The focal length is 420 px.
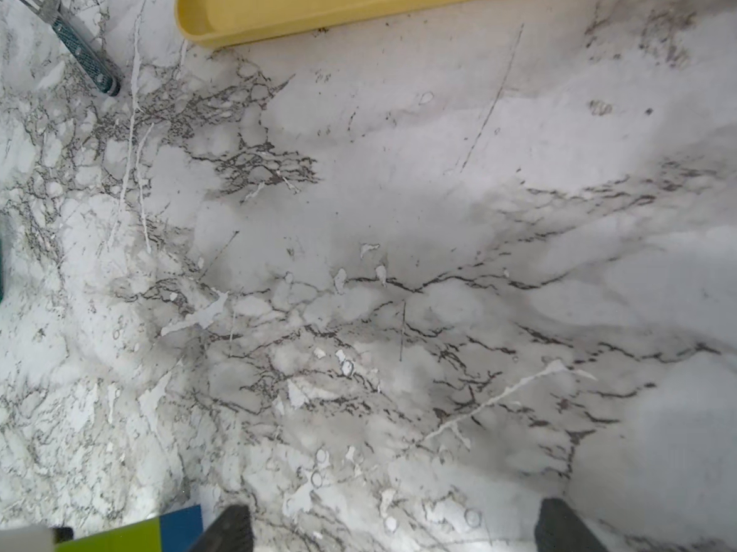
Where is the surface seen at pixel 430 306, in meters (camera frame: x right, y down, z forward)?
(0.023, 0.010, 0.151)

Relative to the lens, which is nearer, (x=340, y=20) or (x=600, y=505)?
(x=600, y=505)

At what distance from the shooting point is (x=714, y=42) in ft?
0.40

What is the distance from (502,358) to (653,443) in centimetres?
4.6

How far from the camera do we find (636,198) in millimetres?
123

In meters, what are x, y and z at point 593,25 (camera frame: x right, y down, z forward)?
(0.076, -0.079, 0.141)

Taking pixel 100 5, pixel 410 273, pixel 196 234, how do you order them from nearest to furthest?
1. pixel 410 273
2. pixel 196 234
3. pixel 100 5

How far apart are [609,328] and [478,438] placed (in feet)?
0.17

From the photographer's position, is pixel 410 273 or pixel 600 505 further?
pixel 410 273

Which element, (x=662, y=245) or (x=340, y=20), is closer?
(x=662, y=245)

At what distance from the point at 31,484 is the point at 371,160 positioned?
0.27 m

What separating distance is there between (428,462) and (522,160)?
0.10 metres

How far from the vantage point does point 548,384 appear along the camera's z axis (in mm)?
125

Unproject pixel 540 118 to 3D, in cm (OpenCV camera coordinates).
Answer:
(6.0, -5.1, 14.4)

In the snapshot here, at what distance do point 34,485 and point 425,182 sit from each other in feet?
0.93

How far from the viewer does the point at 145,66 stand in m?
0.29

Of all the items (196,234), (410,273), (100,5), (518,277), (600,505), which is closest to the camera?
(600,505)

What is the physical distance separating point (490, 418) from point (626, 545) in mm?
46

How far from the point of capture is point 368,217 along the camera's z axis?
0.567 feet

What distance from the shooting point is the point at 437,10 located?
176 millimetres

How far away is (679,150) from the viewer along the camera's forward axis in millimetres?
120

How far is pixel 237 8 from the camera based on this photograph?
24.4cm

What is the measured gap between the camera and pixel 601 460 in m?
0.11
